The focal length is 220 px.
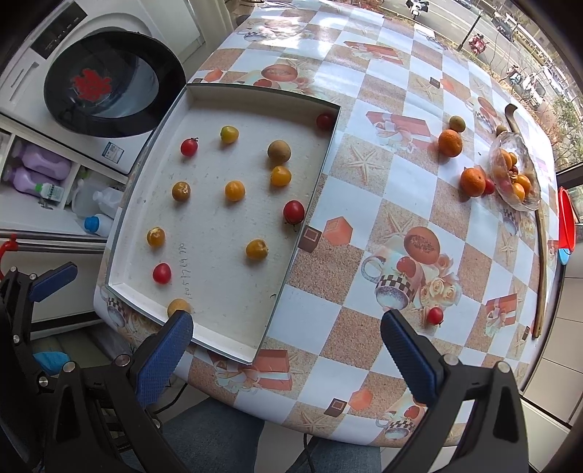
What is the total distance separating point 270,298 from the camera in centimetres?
23.0

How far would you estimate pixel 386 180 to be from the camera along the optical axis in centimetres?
23.0

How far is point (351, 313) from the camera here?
226 millimetres

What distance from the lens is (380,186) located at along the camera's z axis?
231 millimetres

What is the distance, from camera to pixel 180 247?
0.777 feet

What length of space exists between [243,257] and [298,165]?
116mm

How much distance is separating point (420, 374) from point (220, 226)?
22.2 cm

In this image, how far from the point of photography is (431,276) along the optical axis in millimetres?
221

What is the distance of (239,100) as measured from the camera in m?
0.24

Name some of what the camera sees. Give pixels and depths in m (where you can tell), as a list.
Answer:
- loose red cherry tomato (435, 316): 0.205 m
- windows (528, 73)
- checked tablecloth (364, 203): 0.231 m

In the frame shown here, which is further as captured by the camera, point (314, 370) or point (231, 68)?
point (231, 68)

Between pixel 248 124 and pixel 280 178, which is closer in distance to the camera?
pixel 280 178

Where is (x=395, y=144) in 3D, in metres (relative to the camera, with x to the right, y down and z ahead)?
(0.136, -0.130, 0.232)

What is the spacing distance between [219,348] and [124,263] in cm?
17.1

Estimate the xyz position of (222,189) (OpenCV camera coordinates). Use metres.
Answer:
(-0.071, -0.066, 0.237)

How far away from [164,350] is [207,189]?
20.0cm

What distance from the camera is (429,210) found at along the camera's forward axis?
225 mm
